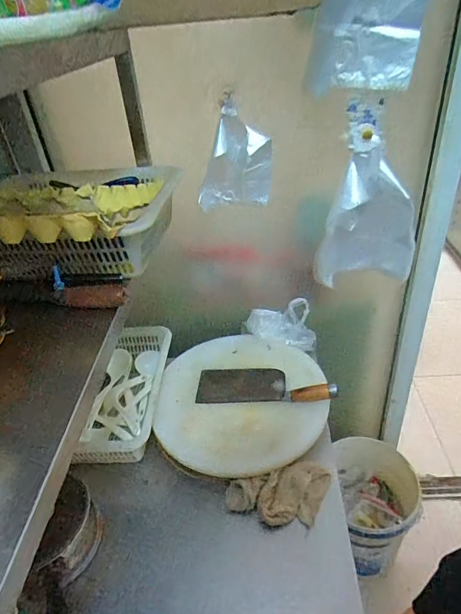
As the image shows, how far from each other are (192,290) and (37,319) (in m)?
0.640

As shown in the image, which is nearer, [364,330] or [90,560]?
[90,560]

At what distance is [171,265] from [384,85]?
2.083 ft

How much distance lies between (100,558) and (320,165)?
90.1 cm

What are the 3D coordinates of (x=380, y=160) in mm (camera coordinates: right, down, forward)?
(291, -286, 801)

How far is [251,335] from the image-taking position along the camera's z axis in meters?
1.025

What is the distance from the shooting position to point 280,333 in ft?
3.432

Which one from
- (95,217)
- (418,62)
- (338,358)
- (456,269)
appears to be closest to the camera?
(95,217)

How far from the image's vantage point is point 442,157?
933 millimetres

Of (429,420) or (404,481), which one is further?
(429,420)

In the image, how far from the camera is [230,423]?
0.842 metres

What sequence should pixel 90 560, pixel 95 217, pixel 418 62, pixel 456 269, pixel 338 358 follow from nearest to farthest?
pixel 95 217 → pixel 90 560 → pixel 418 62 → pixel 338 358 → pixel 456 269

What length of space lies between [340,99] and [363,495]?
1.183m

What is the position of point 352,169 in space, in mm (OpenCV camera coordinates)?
(236, -268, 800)

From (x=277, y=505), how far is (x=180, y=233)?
632 millimetres

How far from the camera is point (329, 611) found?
60.6cm

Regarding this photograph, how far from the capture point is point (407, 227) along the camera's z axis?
0.876 m

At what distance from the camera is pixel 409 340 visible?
1.174m

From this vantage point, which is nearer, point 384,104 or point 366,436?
point 384,104

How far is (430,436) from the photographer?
5.954 ft

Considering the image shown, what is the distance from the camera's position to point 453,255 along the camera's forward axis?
2486mm

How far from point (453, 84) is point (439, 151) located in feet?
0.453

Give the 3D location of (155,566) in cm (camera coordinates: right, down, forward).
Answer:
(-12.4, 43.1, 68.5)
